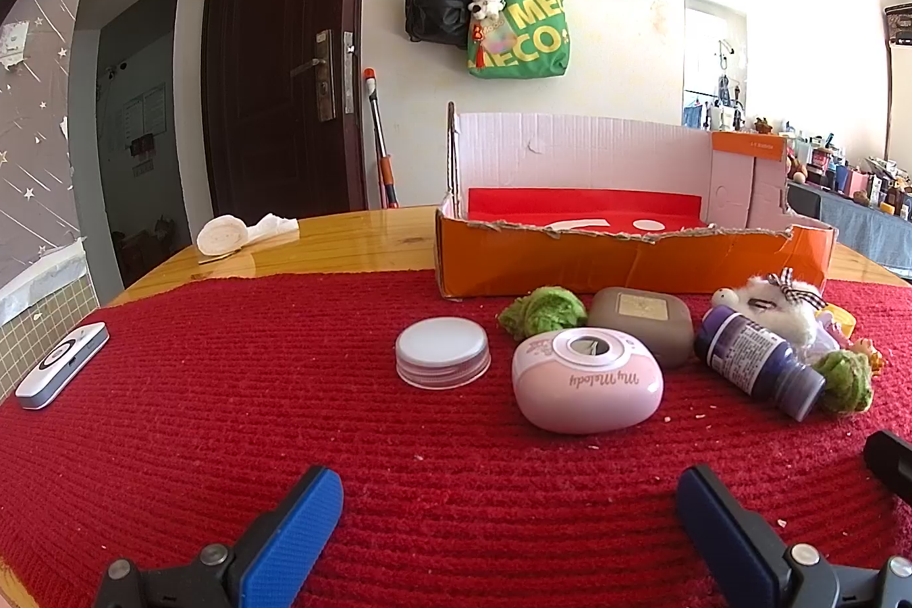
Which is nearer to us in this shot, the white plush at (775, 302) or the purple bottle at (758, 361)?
It looks like the purple bottle is nearer.
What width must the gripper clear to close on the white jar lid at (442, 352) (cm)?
3.8 centimeters wide.
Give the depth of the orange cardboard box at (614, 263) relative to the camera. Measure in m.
The orange cardboard box at (614, 263) sits about 0.203 meters away.
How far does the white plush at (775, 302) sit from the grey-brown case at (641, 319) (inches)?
Straight line: 3.0 inches.
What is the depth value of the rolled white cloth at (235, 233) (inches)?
Maybe 14.0 inches.
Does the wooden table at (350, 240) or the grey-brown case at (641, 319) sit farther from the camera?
Probably the wooden table.
